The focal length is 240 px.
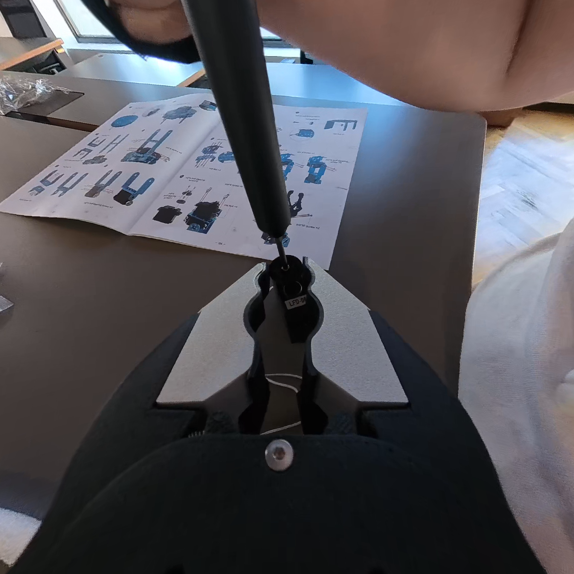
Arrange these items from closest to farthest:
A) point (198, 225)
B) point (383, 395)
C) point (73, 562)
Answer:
point (73, 562), point (383, 395), point (198, 225)

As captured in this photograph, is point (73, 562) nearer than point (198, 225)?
Yes

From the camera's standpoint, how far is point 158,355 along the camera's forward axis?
7.8 cm

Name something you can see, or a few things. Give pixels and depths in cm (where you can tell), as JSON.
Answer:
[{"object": "dark counter", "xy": [123, 310], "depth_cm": 20.0}, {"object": "servo", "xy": [295, 305], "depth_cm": 13.3}, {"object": "crumpled clear bag", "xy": [24, 90]}, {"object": "open manual", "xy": [192, 167], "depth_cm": 29.7}, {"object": "screwdriver", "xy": [246, 123], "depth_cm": 6.7}]

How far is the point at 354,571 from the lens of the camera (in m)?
0.037

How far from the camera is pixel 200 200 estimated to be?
264 mm

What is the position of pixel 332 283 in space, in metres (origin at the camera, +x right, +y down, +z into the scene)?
(0.021, -0.002, 0.112)

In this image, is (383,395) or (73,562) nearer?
(73,562)

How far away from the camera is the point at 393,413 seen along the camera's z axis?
0.062 metres

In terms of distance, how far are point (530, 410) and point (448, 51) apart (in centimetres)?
22.1

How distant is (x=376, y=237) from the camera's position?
0.216m

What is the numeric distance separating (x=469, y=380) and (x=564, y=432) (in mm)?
43

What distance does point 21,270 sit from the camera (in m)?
0.235

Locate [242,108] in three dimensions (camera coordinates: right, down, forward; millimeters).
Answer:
(-12, -47, 63)

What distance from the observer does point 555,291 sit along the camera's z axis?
0.131 metres

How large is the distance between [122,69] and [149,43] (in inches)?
96.50

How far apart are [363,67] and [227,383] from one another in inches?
9.32

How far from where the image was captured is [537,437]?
0.112 m
